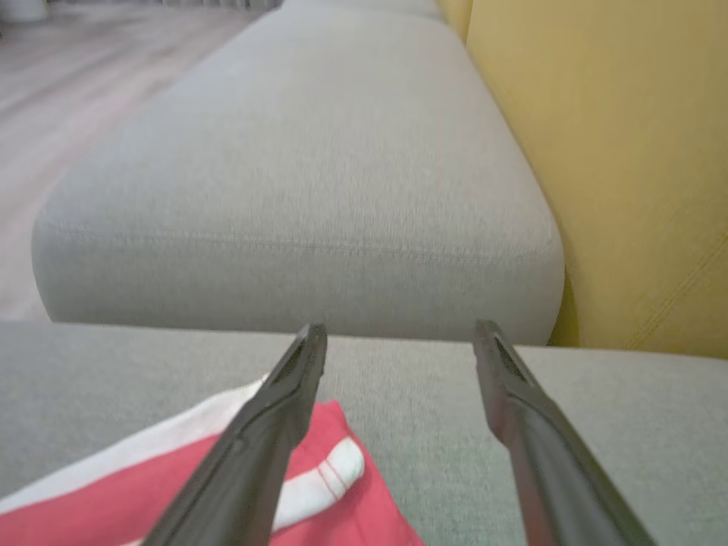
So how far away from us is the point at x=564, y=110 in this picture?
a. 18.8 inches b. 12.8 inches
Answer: a.
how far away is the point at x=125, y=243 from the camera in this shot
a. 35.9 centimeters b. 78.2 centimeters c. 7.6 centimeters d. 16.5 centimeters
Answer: a.
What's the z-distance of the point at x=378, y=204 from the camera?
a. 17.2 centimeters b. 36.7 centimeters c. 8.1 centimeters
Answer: b.
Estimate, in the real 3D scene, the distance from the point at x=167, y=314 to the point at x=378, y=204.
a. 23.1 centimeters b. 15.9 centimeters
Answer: a.
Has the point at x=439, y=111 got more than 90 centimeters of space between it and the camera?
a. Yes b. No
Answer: b.
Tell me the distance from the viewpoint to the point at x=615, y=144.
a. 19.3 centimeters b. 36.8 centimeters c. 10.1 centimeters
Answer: b.
